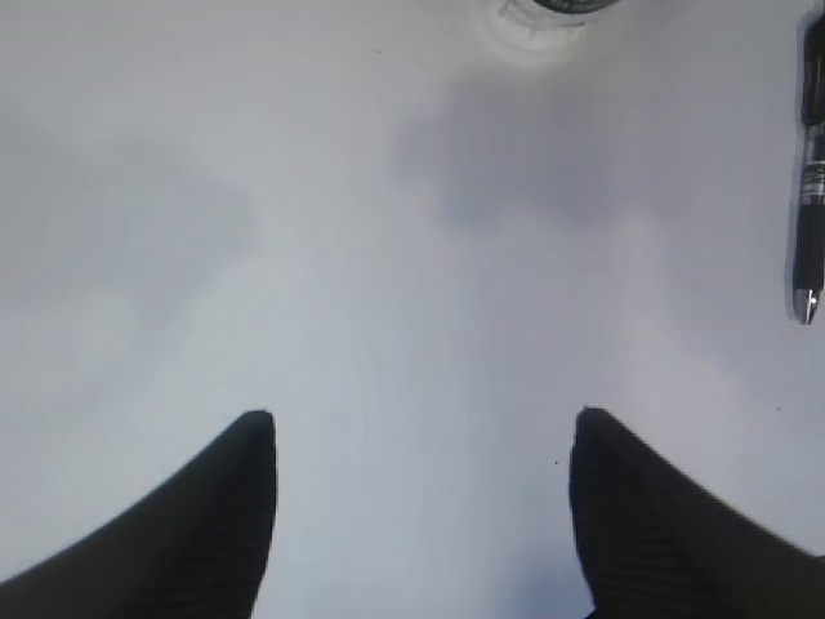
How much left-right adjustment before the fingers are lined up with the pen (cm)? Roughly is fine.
right 17
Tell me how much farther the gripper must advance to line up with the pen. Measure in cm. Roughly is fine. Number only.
18
